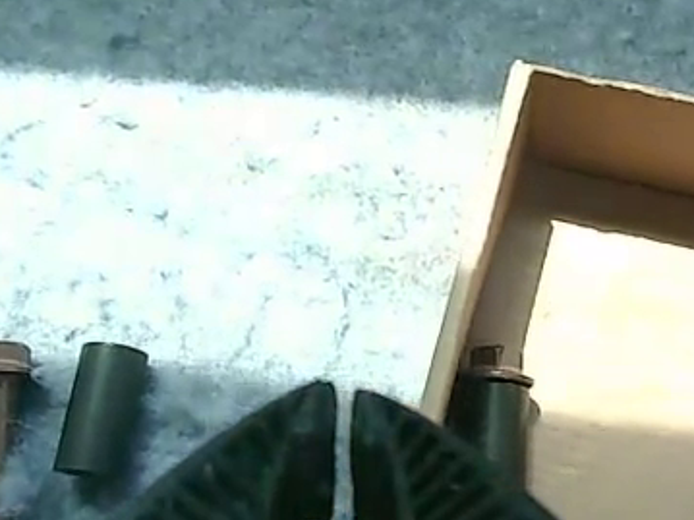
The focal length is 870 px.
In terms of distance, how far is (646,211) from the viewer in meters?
0.256

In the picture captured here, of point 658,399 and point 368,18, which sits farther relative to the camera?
point 368,18

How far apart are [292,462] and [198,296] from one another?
5.94 inches

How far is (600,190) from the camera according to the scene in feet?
0.853

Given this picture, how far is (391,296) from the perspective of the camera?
25.4cm

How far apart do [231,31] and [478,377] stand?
5.68 inches

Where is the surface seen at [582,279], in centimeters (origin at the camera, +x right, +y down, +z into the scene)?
(6.9, 0.6, 25.0)

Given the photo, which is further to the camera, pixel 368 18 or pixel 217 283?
pixel 368 18

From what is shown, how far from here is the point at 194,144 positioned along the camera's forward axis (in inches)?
10.86

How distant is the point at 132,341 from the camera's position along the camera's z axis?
0.254 m

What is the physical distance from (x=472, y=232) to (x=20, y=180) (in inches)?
5.87

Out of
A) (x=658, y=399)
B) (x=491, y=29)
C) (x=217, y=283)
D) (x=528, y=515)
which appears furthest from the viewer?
(x=491, y=29)

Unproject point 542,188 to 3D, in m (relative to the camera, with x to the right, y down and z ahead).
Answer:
(0.059, -0.022, 0.262)

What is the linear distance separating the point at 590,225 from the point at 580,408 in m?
0.056

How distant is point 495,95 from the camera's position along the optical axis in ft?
0.906

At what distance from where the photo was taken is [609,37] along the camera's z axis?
281 millimetres

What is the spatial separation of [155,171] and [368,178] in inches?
2.59

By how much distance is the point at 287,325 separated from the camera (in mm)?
253

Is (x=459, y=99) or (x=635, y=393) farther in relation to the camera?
(x=459, y=99)

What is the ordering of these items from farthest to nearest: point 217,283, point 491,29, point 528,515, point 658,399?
point 491,29, point 217,283, point 658,399, point 528,515

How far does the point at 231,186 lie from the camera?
0.885 ft

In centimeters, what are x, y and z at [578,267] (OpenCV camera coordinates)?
(6.8, 0.2, 25.2)
